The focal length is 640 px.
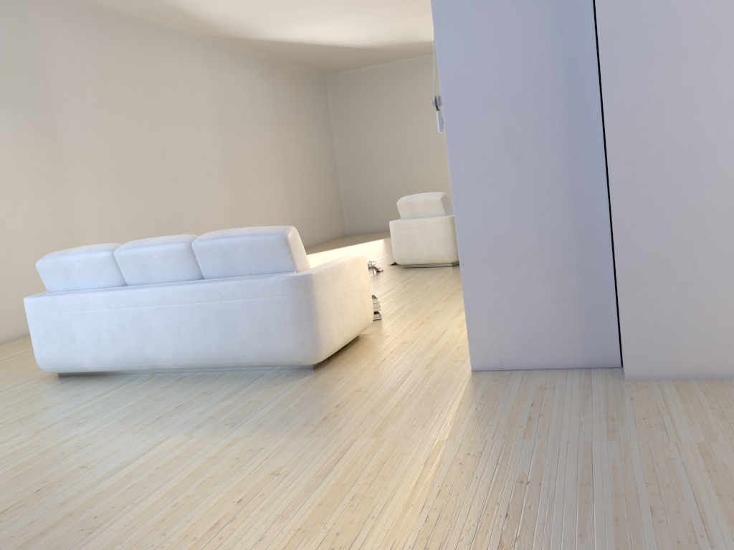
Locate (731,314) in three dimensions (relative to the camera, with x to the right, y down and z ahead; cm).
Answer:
(152, 16, 265)

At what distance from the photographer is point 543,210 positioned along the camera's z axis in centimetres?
301

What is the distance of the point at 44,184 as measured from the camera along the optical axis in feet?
21.6

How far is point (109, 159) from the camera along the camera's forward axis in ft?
24.6

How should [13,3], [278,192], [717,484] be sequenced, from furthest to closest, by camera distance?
[278,192], [13,3], [717,484]

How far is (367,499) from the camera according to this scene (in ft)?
6.74

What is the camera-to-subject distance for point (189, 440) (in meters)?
2.80

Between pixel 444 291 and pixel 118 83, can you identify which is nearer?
pixel 444 291

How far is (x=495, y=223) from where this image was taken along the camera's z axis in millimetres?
3091

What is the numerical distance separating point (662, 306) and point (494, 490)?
1.25 metres

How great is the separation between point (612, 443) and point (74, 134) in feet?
21.8

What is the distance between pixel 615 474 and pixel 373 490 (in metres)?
0.77

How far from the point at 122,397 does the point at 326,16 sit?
24.2 ft

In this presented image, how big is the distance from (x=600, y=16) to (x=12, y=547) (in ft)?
9.57

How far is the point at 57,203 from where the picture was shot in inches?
265

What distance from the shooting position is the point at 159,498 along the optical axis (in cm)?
226

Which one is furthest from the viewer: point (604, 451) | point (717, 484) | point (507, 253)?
point (507, 253)

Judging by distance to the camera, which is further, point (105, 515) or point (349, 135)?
point (349, 135)

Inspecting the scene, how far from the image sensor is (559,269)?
303 cm

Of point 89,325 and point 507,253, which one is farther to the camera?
point 89,325

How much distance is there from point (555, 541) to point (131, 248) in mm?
3073

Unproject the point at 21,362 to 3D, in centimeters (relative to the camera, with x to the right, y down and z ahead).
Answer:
(-270, 68, 498)

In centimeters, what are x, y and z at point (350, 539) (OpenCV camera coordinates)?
(-5, 76, 183)
